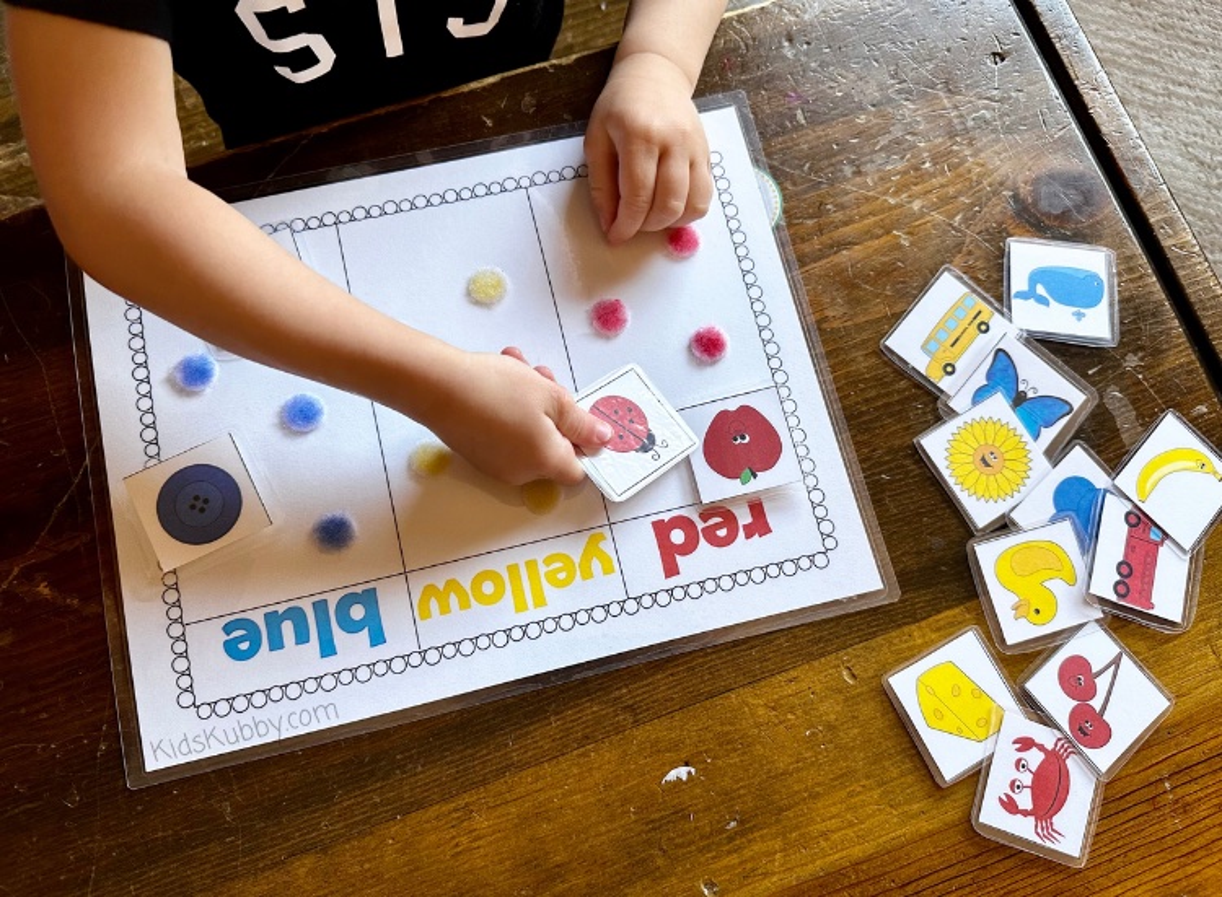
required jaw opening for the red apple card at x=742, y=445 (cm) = 4.2
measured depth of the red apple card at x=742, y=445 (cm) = 54.5
